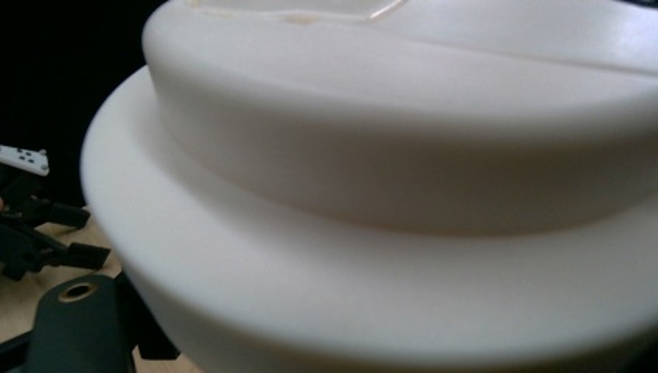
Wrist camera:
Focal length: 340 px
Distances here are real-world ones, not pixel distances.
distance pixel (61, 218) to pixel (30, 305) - 11.7 centimeters
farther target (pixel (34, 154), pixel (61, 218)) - pixel (61, 218)
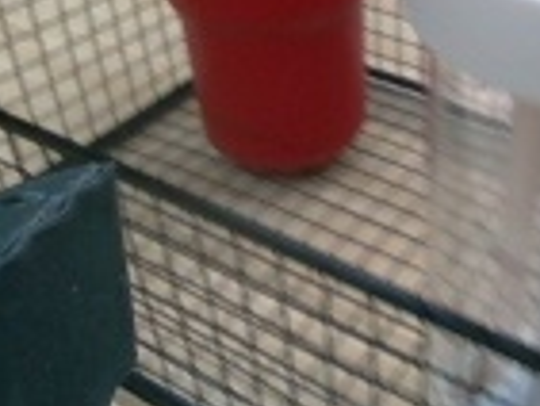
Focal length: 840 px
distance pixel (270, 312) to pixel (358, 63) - 10.9 centimeters
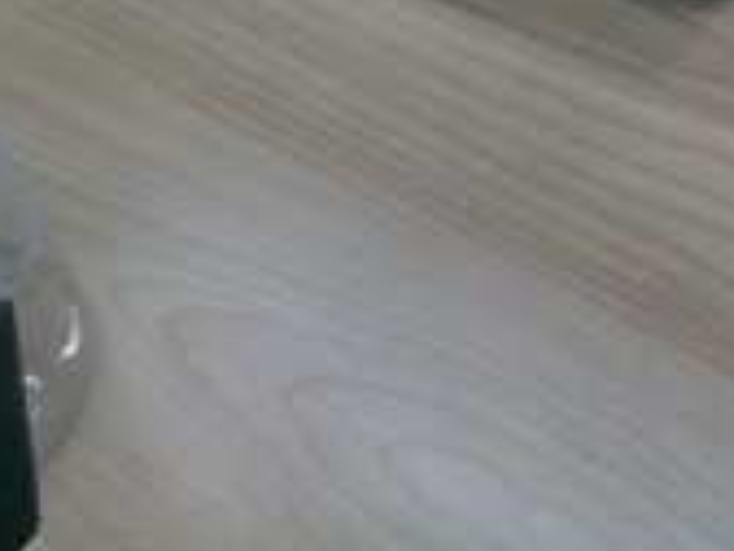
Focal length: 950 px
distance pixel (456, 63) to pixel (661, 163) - 5.4 centimeters
